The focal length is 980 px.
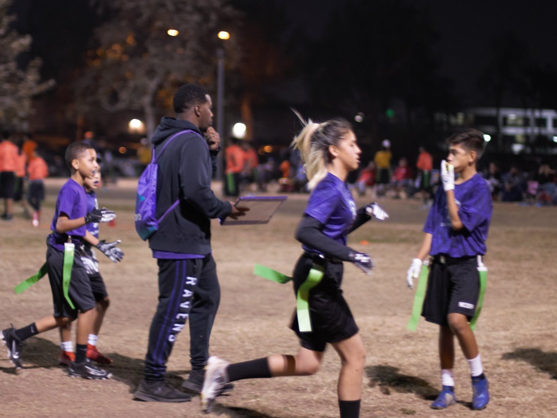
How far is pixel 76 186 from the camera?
7119 millimetres

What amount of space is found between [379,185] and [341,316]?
31.8m

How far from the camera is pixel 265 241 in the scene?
59.6ft

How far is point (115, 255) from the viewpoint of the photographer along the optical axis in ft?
22.7

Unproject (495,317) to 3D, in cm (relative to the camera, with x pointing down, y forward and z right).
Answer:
(112, 1033, 222)

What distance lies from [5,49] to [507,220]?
29.9 metres

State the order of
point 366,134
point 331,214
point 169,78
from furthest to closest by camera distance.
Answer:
1. point 366,134
2. point 169,78
3. point 331,214

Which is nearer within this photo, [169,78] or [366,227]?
[366,227]

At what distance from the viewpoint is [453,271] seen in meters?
6.45

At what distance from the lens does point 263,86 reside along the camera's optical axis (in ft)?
241

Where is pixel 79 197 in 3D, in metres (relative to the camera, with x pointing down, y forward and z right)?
(-0.09, 7.04, -1.45)

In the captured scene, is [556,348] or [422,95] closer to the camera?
[556,348]

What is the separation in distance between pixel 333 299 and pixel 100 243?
2.52 m

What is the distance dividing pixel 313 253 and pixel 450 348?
1859mm

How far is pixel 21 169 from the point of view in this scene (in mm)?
19990

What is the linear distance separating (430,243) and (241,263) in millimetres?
8384

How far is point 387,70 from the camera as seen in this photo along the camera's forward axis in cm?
8053

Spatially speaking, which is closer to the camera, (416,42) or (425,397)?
(425,397)

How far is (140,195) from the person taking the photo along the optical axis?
626 centimetres

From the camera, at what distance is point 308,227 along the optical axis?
5.17 meters

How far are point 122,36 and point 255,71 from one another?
15363 mm

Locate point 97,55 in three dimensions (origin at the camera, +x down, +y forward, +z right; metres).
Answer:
(-9.66, 61.16, -11.41)

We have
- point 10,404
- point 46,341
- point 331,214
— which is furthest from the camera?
point 46,341
